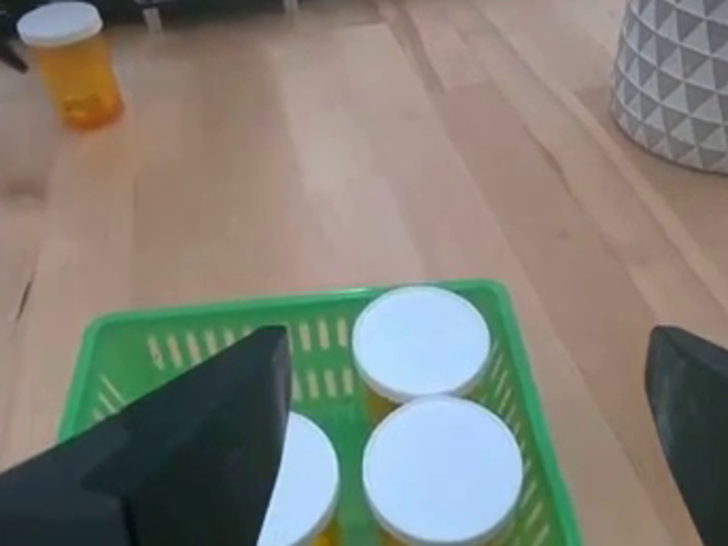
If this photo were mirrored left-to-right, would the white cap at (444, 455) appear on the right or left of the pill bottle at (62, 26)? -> Left.
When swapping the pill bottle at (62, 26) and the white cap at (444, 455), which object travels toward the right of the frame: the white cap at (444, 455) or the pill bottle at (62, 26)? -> The pill bottle.
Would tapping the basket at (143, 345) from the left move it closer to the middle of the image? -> Yes.
